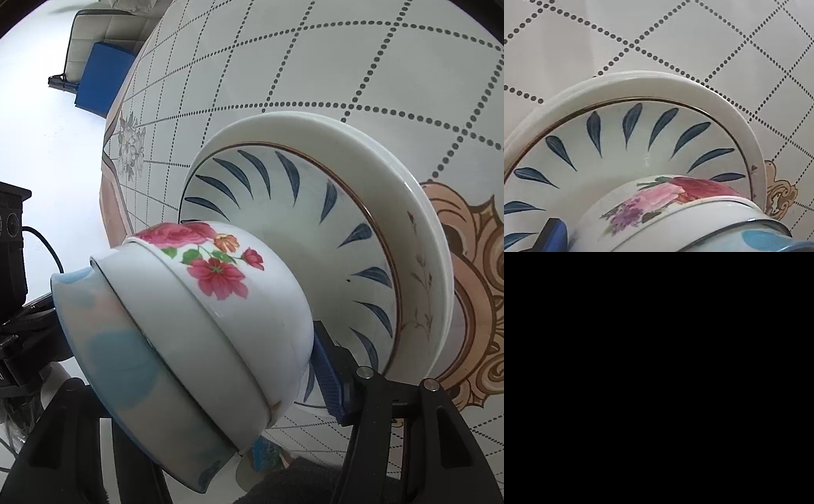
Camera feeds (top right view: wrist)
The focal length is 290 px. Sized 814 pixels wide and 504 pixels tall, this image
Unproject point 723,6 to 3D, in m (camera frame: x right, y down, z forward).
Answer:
(0.053, -0.096, 0.210)

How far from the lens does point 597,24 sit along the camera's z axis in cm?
17.1

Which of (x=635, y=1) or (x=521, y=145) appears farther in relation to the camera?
(x=635, y=1)

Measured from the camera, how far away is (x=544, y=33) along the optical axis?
157 mm

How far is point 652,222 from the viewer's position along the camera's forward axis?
10.2cm

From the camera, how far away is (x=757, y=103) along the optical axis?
0.242 metres

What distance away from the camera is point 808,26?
10.32 inches

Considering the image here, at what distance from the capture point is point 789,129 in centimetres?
26.9

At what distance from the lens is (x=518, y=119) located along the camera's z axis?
0.159 m

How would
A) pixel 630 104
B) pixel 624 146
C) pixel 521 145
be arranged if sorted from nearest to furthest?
pixel 521 145 < pixel 630 104 < pixel 624 146

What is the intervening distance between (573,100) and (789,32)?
22.1 centimetres

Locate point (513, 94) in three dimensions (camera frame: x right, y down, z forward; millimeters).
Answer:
(-87, -21, 155)

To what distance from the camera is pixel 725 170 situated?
19.1 cm

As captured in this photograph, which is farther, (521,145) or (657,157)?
(657,157)

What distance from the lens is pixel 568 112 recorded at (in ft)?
0.424

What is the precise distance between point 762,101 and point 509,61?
0.206 m

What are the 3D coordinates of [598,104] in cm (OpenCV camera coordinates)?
(-2.9, -1.1, 13.5)

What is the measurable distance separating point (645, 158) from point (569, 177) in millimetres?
48

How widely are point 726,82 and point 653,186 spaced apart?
127 mm

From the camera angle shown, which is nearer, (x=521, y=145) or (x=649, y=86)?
(x=521, y=145)

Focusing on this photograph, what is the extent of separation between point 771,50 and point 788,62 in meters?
0.028

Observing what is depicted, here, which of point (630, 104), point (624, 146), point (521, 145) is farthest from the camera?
point (624, 146)
